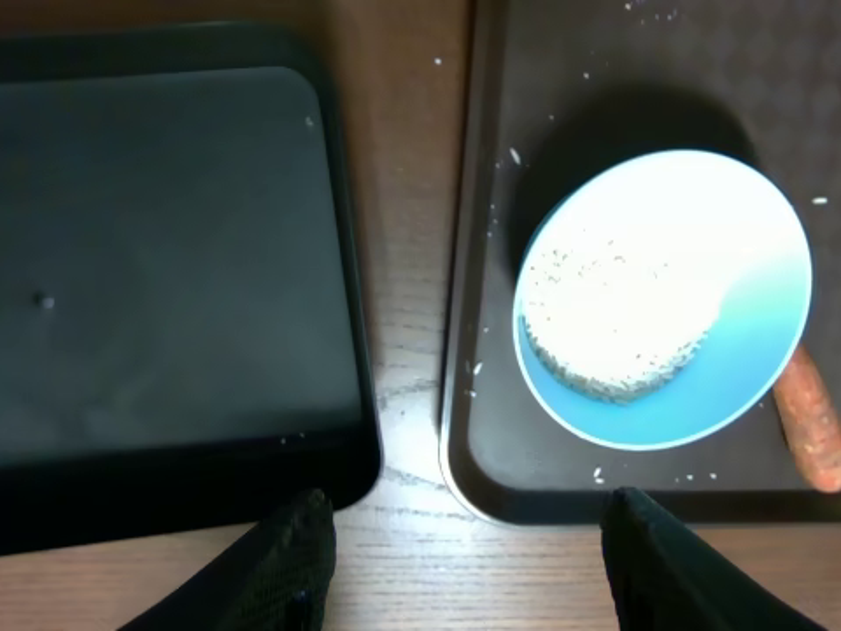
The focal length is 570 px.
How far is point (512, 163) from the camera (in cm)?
24.1
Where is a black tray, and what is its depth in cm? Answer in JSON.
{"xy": [127, 411], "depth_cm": 25.4}
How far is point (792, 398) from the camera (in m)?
0.28
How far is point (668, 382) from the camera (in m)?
0.27
